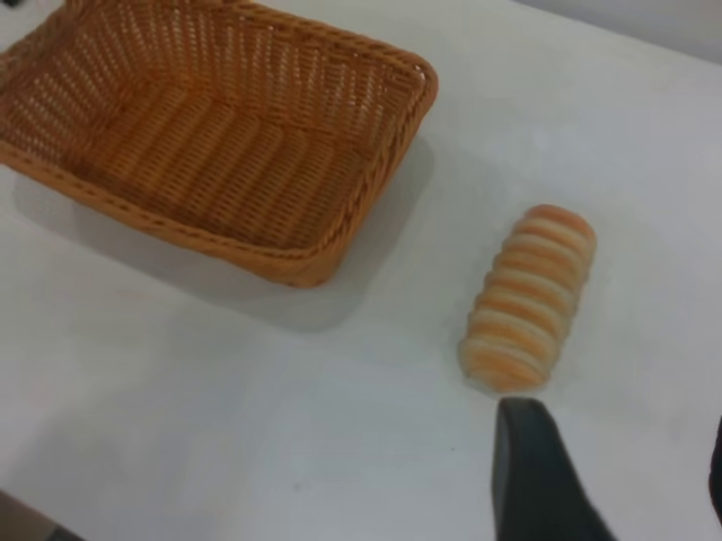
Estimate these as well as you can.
Q: What's the as-the-crow-flies distance from the basket near column 214, row 130 to the bread near column 529, row 299?
A: 0.300 meters.
Q: How far apart, point to point, are the point at column 156, row 328 and the point at column 142, row 140?
A: 0.174 meters.
Q: Which object lies further away from the lens, the bread near column 529, row 299 or the point at column 142, row 140?
A: The point at column 142, row 140.
Q: Okay, the point at column 681, row 59 versus the point at column 153, row 369: which one's closer to the camera?
A: The point at column 153, row 369.
Q: The basket near column 214, row 130: less than 0.8 meters from camera?
A: Yes.
Q: What distance separates the point at column 601, row 257 from the camera?
A: 0.522 meters.
